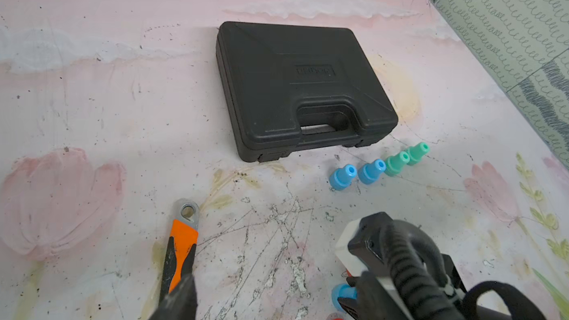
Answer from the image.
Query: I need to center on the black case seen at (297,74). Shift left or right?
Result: Right.
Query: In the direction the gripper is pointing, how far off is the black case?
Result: About 303 mm.
